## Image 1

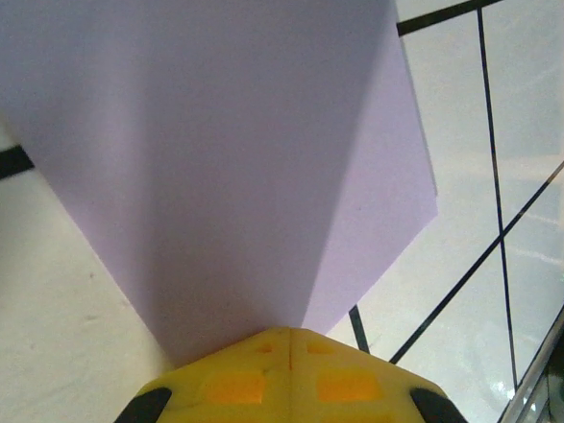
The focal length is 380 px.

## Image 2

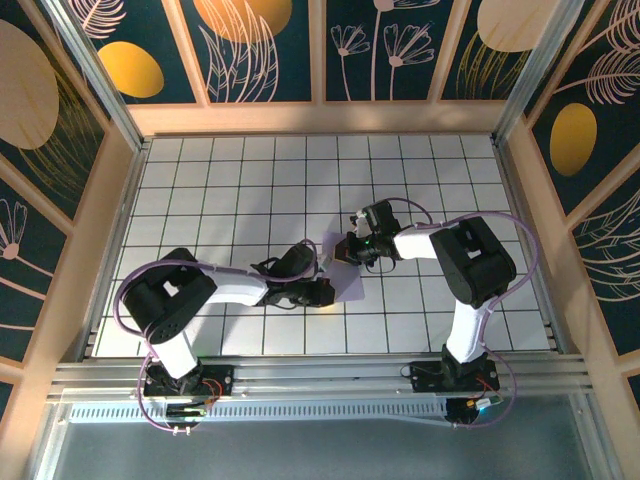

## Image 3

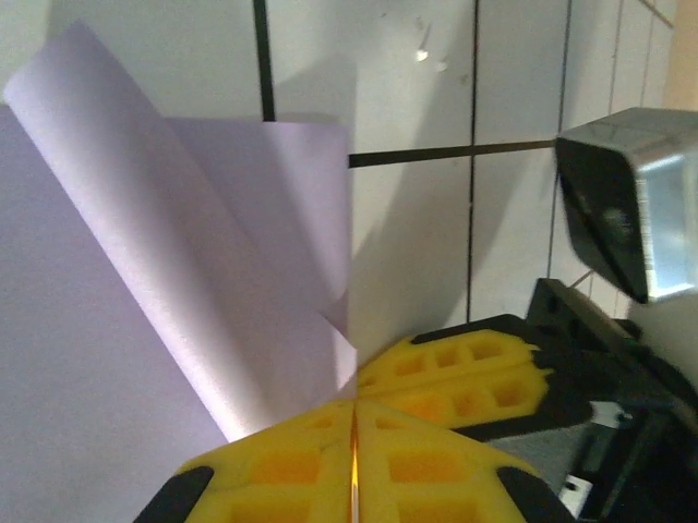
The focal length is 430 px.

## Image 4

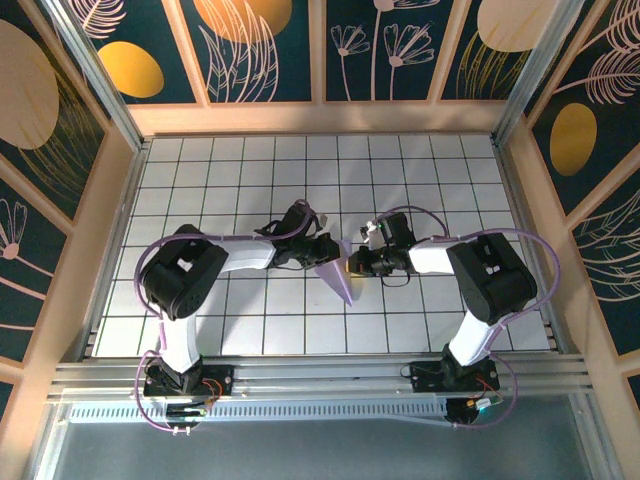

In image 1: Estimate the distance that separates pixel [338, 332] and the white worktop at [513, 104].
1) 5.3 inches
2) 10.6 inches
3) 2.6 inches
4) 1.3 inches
1
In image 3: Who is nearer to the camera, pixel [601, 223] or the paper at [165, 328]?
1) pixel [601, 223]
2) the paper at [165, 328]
2
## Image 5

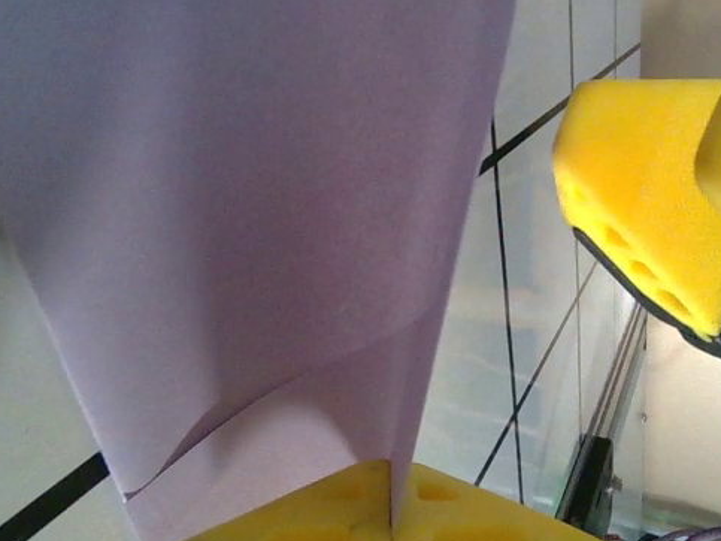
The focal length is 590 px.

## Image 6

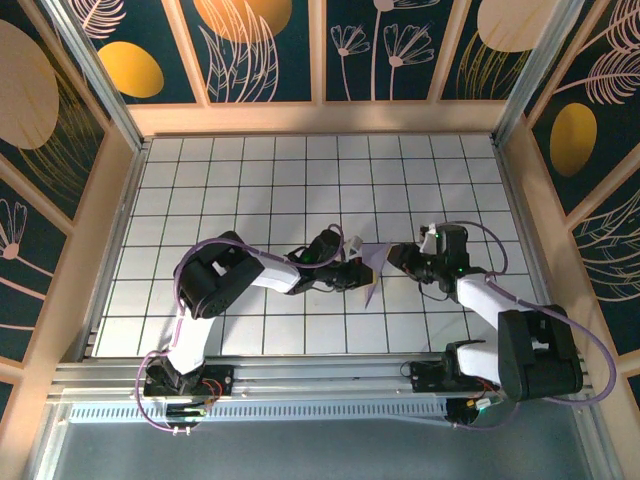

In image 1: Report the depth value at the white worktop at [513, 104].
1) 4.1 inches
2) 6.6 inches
2
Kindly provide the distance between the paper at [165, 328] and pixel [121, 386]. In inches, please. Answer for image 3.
0.6 inches.
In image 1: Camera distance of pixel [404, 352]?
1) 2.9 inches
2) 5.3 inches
2
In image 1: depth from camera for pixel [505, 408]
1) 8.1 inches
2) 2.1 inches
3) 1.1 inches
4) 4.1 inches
1
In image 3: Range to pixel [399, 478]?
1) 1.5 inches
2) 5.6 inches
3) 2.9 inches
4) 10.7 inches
3
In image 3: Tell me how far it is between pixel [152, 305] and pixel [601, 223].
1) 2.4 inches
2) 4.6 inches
2
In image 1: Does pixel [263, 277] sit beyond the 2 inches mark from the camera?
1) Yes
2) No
1
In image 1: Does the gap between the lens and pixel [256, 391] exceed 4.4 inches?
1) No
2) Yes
1
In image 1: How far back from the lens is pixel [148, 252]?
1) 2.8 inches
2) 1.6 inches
1
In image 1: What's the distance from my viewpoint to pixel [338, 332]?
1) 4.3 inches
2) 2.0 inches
1
